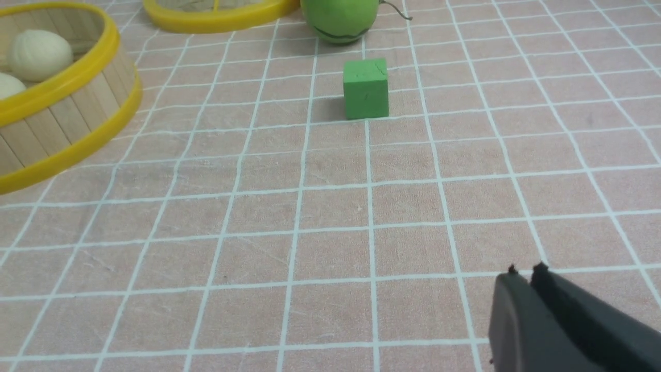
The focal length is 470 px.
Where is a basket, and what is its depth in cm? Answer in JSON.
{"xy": [63, 118], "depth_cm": 37.0}
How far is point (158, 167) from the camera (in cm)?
36.9
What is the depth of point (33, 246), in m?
0.319
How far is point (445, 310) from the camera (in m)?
0.248
